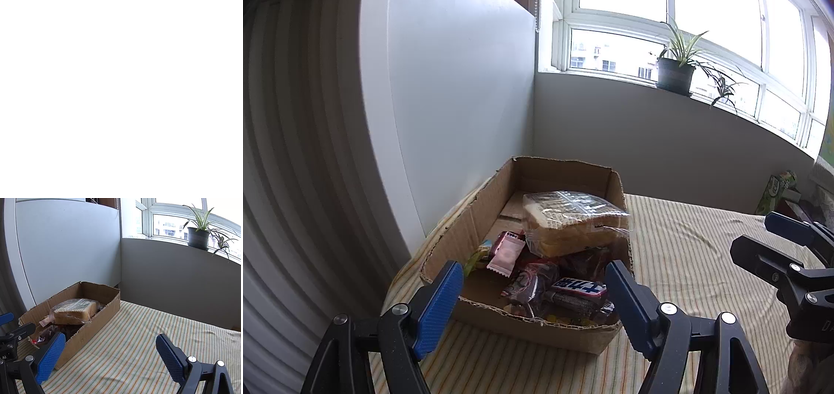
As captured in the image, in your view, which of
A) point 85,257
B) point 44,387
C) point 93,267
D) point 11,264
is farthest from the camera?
point 93,267

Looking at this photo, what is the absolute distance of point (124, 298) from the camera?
0.871 meters

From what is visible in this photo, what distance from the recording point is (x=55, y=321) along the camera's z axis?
20.2cm

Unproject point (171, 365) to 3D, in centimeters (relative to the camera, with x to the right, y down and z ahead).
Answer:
(3.9, 5.0, 7.0)

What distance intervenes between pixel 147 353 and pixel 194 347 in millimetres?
110

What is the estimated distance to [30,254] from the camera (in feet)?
0.825

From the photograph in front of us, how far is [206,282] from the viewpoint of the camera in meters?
0.542

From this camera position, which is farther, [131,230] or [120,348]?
[131,230]

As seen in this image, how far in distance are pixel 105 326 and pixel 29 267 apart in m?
0.275

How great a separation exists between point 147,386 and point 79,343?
0.143 m

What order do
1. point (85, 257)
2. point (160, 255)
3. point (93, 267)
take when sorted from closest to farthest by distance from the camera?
1. point (85, 257)
2. point (93, 267)
3. point (160, 255)

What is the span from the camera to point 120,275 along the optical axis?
790 millimetres

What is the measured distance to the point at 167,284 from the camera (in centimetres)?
67.2

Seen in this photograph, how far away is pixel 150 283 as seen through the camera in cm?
72.4

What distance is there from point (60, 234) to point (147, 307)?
0.370 m

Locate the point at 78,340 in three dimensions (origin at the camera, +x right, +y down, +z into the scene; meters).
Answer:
(-0.073, 0.078, 0.189)

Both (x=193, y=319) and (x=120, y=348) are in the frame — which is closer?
(x=120, y=348)

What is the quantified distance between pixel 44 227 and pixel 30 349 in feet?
1.129

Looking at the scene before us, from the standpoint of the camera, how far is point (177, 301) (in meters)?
0.684

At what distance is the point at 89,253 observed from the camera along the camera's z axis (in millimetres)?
484

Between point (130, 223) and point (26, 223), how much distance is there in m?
0.700

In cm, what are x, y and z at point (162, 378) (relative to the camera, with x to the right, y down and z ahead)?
(7.5, 13.8, 15.5)

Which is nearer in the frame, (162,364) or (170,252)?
(162,364)
